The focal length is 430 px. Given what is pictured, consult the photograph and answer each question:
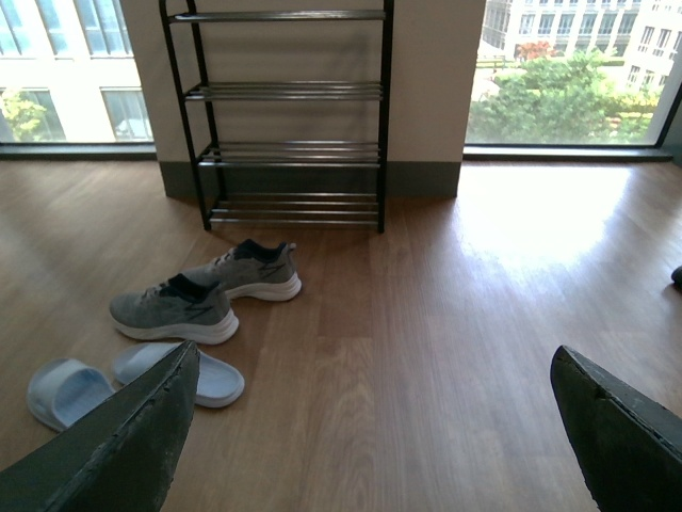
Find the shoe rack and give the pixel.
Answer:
(289, 107)

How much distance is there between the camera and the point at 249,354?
77.5 cm

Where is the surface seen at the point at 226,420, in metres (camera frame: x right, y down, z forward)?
(-0.180, 0.251, 0.664)

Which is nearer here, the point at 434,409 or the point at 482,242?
the point at 434,409

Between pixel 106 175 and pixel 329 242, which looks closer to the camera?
pixel 329 242

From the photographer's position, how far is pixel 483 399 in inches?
27.46

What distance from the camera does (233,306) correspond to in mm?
884

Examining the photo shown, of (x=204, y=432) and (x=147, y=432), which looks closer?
(x=147, y=432)

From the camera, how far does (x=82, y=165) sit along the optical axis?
1.60 metres

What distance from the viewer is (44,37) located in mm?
1626

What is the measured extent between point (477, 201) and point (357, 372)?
2.610 ft

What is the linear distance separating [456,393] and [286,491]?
0.31 metres

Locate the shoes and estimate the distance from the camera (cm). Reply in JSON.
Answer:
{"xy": [176, 307], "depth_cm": 77.7}

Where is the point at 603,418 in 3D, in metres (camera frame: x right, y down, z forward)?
(0.051, 0.030, 0.081)

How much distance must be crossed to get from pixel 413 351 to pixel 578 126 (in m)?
1.36

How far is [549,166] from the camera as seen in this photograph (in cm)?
155.3

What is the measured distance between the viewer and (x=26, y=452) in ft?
2.02

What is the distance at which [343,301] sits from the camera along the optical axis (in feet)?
2.96

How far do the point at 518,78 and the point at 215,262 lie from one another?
4.465 feet
